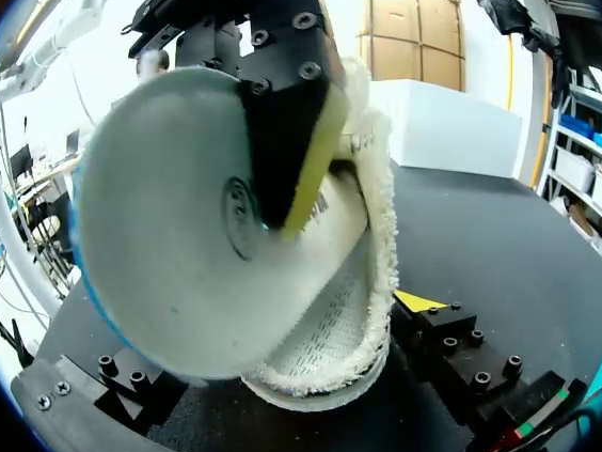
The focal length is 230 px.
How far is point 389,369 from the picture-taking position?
89mm

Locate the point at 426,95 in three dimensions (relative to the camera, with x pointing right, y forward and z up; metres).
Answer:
(0.188, 0.262, 0.196)

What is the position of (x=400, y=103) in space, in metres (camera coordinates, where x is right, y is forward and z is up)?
(0.158, 0.297, 0.195)

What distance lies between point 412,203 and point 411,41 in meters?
1.461

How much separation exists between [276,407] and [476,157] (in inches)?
17.74

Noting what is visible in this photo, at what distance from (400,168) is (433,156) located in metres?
0.068

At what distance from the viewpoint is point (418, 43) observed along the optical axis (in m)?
0.941

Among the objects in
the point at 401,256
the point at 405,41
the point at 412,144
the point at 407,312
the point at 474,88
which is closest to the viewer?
the point at 407,312

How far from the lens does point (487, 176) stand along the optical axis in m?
0.311

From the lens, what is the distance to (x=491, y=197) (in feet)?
0.793

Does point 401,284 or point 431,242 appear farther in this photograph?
point 431,242

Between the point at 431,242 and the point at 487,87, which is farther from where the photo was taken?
the point at 487,87

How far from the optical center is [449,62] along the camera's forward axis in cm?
97.6

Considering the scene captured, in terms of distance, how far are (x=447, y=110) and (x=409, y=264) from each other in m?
0.287

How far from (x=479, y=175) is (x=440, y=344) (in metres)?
0.404

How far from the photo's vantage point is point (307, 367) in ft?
0.273

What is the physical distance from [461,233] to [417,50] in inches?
58.75

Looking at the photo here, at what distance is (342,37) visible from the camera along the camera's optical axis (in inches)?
41.99

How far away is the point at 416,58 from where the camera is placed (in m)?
1.001

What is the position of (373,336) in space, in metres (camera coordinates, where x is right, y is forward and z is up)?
(0.023, 0.064, -0.036)

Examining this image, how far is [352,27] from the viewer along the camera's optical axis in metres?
1.015

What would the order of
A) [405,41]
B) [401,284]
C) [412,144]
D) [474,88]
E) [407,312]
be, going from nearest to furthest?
[407,312], [401,284], [412,144], [405,41], [474,88]

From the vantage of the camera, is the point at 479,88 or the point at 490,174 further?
the point at 479,88
